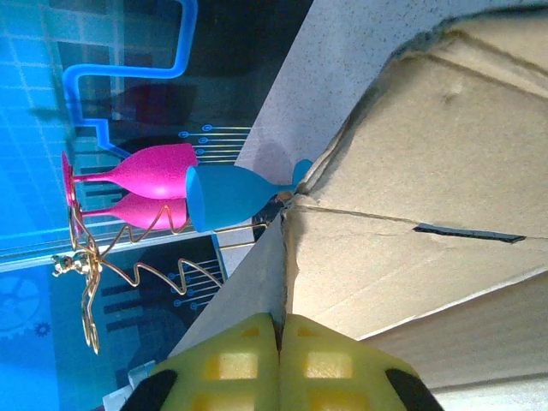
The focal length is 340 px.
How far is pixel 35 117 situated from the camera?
460mm

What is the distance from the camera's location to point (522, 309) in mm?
220

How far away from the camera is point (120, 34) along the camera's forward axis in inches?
15.28

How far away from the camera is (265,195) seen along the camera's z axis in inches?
17.32

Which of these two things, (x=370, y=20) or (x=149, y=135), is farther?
(x=149, y=135)

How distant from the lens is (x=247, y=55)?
18.55 inches

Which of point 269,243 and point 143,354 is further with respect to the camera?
point 143,354

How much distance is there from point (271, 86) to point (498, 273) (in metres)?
0.439

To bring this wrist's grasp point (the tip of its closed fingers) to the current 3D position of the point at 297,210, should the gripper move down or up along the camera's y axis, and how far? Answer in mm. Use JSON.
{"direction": "up", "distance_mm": 34}

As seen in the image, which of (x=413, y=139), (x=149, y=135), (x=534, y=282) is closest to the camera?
(x=413, y=139)

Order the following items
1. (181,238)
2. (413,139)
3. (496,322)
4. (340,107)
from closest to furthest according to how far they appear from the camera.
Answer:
(413,139) → (496,322) → (340,107) → (181,238)

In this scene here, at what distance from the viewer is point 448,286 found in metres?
0.210

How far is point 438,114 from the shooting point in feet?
0.309

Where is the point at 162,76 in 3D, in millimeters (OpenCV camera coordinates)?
(-156, -183, 461)

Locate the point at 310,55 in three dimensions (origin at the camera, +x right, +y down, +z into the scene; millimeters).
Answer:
(46, -203, 441)

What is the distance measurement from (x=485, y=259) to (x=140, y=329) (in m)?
0.823

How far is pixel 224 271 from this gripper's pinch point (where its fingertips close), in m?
0.876

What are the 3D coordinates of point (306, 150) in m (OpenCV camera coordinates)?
(0.044, -0.084, 0.479)

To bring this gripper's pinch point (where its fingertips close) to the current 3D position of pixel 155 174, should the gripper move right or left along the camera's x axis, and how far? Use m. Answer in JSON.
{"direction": "left", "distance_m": 0.166}

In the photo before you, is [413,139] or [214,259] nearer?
[413,139]

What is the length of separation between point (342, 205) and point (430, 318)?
19.6 centimetres

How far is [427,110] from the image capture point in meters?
0.093

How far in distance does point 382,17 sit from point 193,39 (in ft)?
0.758

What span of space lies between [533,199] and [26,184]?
2.316ft

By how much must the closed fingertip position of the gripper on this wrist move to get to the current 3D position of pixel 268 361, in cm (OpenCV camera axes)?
(-0.3, -0.4, -2.7)

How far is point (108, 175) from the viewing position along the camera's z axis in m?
0.454

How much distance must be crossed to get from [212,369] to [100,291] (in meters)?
0.877
